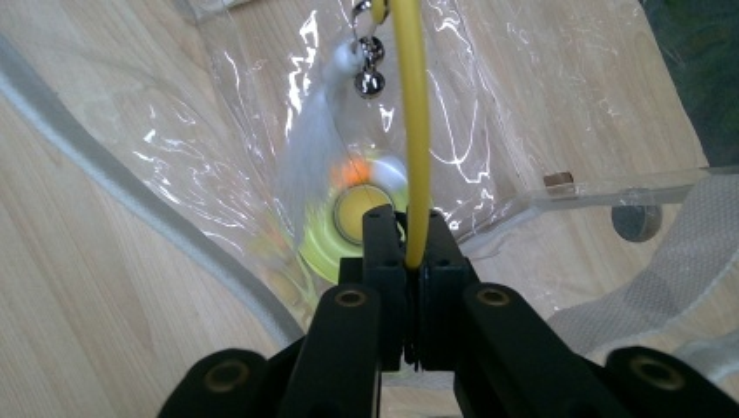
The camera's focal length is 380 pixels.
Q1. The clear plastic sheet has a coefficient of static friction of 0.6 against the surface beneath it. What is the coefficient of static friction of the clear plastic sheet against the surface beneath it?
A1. It is 0.6.

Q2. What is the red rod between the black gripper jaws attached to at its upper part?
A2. The rod is yellow, not red.

Q3. What is the direct line distance between the point seen at (635, 223) and the white webbing strap seen at (689, 242)?
A3. 21 cm or so.

Q4. Distance between the spot at (549, 77) and the spot at (135, 134) please
A4. Somewhere around 33 cm.

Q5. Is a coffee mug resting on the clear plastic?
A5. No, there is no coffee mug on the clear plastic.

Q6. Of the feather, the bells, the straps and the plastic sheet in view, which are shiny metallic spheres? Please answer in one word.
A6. Bells

